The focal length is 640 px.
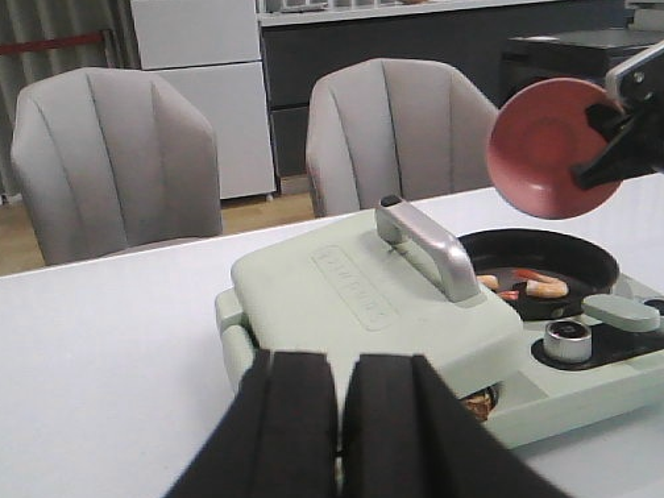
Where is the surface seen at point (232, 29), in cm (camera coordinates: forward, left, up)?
(323.2, 49.4, 109.1)

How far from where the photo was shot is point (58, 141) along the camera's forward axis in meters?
1.62

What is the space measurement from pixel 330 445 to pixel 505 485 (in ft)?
0.08

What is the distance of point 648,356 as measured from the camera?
1.552ft

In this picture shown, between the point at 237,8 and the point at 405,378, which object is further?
the point at 237,8

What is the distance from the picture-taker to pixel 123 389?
596 millimetres

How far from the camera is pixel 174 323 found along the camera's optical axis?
70.7 cm

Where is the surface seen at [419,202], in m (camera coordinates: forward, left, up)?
(1.023, -0.140, 0.075)

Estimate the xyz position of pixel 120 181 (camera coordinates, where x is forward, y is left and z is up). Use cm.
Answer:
(173.0, 55.8, 18.0)

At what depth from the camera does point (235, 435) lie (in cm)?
8.6

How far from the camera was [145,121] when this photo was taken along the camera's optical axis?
1.72 m

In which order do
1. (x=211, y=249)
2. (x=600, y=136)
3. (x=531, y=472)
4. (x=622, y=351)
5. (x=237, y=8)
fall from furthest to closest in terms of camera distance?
(x=237, y=8), (x=211, y=249), (x=600, y=136), (x=622, y=351), (x=531, y=472)

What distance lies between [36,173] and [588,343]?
1.40m

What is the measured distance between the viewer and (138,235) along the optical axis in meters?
1.79

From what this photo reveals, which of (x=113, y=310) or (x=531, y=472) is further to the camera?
(x=113, y=310)

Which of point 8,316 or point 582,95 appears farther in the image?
point 8,316

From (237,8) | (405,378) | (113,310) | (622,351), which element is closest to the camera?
(405,378)

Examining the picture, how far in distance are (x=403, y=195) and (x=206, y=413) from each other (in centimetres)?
104.5

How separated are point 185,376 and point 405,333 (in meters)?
0.27

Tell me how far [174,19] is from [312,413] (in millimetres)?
3365

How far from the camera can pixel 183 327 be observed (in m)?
0.70

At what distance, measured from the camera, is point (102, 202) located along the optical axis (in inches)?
67.12

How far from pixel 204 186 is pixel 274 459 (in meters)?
1.69
